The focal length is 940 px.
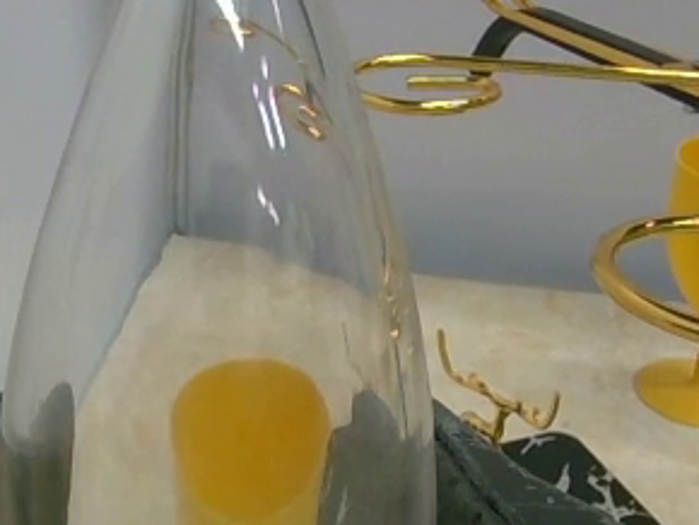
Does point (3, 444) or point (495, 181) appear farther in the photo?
point (495, 181)

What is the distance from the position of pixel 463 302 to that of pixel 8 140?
14.14 inches

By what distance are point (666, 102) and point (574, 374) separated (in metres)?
0.226

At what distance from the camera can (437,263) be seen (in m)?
0.840

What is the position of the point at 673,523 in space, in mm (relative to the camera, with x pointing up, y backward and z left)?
(-144, -541, -176)

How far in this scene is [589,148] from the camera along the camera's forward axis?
769mm

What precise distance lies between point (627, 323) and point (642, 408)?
0.102m

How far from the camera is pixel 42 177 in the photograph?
65.8cm

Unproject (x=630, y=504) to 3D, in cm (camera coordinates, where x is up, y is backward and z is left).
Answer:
(-13.1, -52.8, -14.9)

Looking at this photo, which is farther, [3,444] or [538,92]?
[538,92]

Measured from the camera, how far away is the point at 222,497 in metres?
0.092

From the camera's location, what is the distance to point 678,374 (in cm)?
65.7

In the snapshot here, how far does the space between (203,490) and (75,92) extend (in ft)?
2.150

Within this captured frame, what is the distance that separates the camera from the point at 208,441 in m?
0.092

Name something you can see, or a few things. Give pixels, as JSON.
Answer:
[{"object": "empty glass", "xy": [225, 270]}]

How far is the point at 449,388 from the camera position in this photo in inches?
25.31

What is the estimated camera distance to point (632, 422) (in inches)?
24.33
